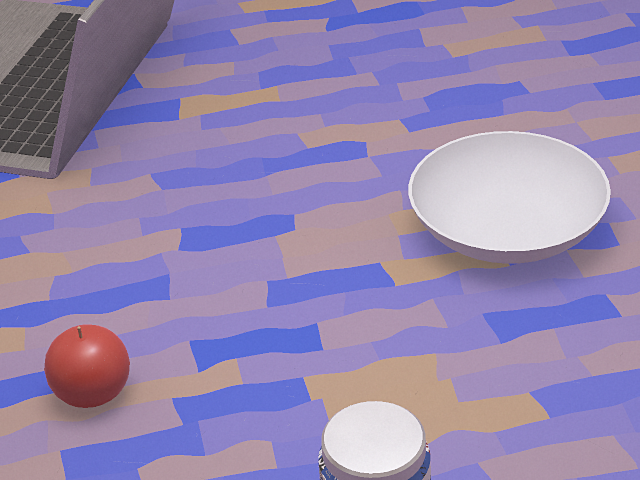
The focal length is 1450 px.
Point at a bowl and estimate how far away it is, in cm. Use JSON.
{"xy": [509, 195], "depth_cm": 133.3}
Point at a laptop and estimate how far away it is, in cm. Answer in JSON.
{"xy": [44, 70], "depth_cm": 153.7}
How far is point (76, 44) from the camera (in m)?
1.288
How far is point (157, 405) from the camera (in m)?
1.153
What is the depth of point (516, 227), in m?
1.296
